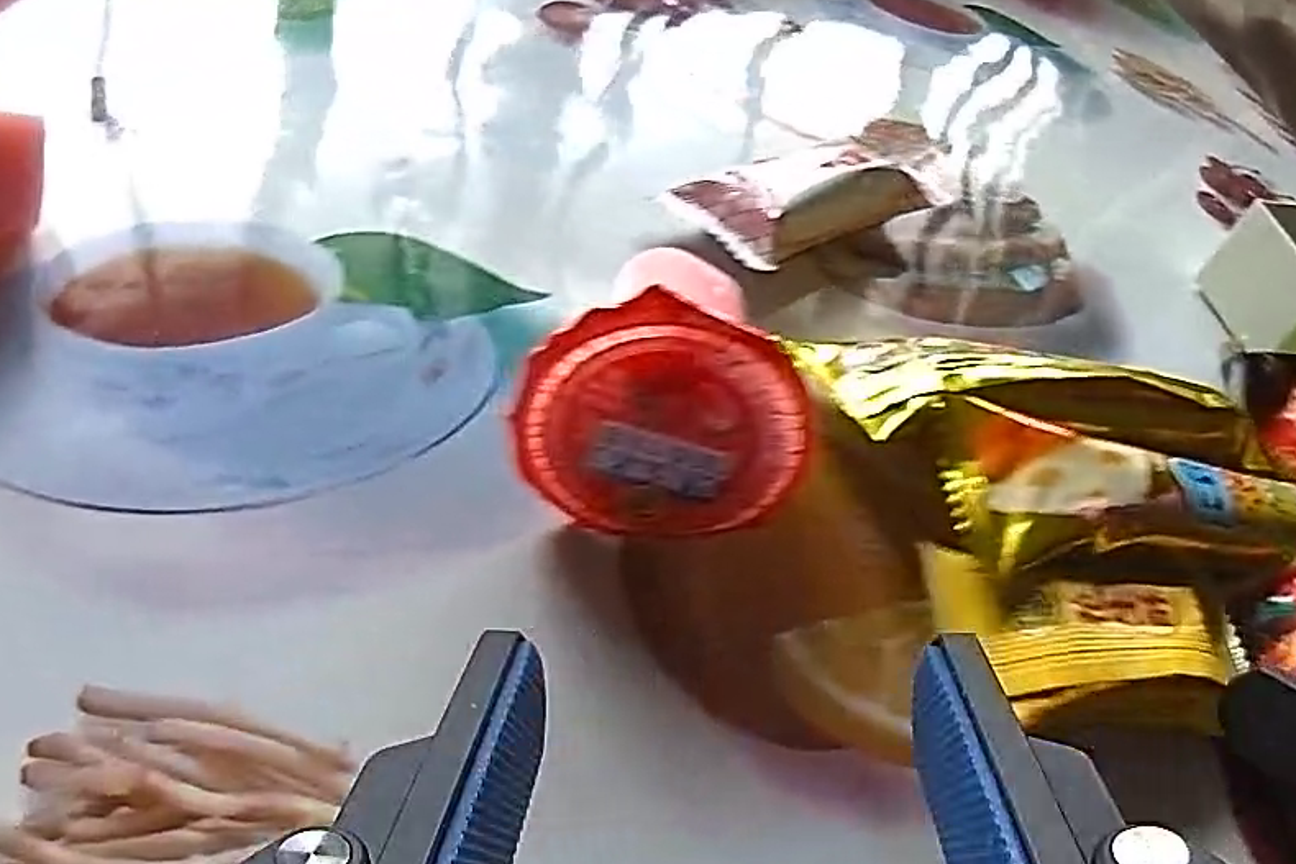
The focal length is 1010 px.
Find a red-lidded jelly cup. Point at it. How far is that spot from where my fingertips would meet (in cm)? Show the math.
Where the fingertips would meet: pixel (716, 668), depth ≈ 13.1 cm
Red-lidded jelly cup: pixel (658, 417), depth ≈ 15.5 cm
Ahead = object depth - fingertip depth = 15.5 - 13.1 = 2.4 cm
Right of the fingertips ≈ -0.9 cm
Down from the fingertips ≈ -3.3 cm
Distance = √(ahead² + right² + down²) = √(2.4² + (-0.9)² + (-3.3)²) = 4.2 cm
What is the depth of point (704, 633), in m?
0.166
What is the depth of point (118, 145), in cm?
18.4
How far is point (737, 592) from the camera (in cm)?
17.3
